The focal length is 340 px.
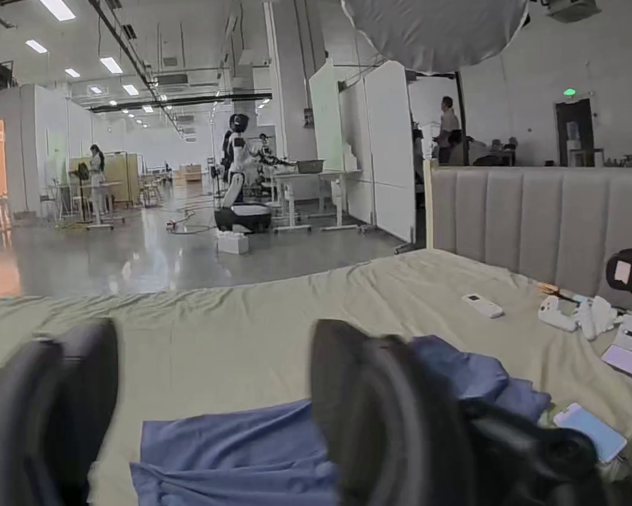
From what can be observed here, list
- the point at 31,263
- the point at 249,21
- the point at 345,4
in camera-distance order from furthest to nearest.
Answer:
the point at 249,21 > the point at 31,263 > the point at 345,4

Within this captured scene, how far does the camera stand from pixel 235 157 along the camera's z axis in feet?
13.510

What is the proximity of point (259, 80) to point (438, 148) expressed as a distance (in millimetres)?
4801

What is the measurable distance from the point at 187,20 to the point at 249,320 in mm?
8251

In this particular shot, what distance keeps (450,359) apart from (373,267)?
0.686 meters

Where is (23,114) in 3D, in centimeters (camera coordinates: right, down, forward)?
(-577.7, -257.1, 465.7)

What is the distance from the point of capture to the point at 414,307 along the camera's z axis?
3.243ft

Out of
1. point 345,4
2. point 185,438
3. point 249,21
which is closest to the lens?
point 185,438

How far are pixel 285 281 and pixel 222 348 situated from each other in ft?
1.603

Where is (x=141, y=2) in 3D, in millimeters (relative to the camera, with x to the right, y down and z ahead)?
(-3611, -5510, 5419)

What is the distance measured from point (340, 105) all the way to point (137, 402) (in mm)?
4156

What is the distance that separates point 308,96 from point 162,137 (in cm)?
344.4

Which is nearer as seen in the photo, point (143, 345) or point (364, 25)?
point (143, 345)

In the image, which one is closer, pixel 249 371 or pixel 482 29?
pixel 249 371

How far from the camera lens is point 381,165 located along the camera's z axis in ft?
11.899

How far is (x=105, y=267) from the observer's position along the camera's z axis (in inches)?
115.52

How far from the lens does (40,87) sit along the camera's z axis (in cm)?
480.7

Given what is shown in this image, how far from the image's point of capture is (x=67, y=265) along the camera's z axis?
293.3cm

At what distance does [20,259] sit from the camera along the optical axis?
9.708 feet

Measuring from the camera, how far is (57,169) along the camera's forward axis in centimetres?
566.6

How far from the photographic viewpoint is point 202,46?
6.966 metres

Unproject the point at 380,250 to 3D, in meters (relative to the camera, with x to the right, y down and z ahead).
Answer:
(0.617, -0.008, 3.312)

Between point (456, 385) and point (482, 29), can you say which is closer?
point (456, 385)
